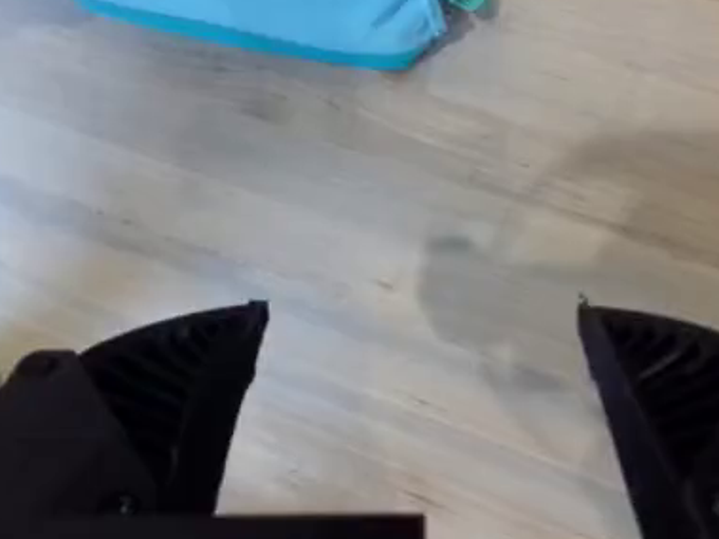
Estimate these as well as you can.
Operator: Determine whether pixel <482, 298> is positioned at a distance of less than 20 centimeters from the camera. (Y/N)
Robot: N
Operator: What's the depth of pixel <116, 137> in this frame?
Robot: 47.1 centimeters
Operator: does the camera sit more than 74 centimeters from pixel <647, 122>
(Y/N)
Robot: N
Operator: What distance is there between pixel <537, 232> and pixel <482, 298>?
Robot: 5.2 centimeters
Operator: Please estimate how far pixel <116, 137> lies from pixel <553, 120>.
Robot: 28.2 centimeters
